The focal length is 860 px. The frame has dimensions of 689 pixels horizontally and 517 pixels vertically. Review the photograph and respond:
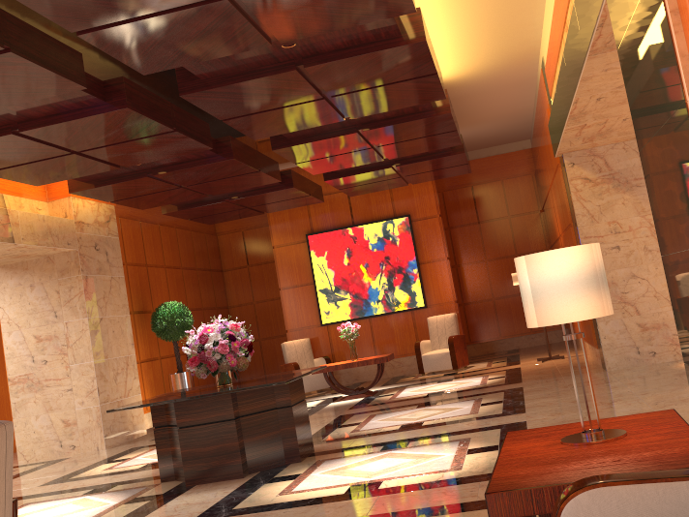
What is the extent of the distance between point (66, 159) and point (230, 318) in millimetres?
10010

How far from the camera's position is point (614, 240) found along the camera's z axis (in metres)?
10.5

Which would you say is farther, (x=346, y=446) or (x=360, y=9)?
(x=346, y=446)

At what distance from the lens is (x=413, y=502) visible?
5.22 meters

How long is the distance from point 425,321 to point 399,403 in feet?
15.4

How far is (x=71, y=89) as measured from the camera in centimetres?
668

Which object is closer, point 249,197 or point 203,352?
point 203,352

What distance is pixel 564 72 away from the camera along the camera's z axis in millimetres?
7774

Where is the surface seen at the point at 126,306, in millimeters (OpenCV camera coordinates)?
(-3298, 720, 13047)

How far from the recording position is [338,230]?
1594 cm

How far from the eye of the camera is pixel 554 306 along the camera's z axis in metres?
3.22

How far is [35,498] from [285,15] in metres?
5.27

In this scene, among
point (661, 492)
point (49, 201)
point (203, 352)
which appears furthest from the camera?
point (49, 201)

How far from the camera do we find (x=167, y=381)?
14.9 m

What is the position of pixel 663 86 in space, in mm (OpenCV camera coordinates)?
(1450, -781, 3854)

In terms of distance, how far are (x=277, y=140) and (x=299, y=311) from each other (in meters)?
6.37

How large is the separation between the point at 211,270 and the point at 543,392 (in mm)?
9982

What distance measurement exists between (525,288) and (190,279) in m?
13.9

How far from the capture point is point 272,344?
18424 millimetres

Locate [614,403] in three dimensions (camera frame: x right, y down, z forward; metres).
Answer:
(2.45, 1.31, 7.79)

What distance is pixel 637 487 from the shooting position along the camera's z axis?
229 cm

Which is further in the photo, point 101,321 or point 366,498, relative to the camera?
point 101,321

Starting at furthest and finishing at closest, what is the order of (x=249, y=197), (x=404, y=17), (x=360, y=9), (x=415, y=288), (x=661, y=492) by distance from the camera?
(x=415, y=288) > (x=249, y=197) > (x=404, y=17) > (x=360, y=9) > (x=661, y=492)
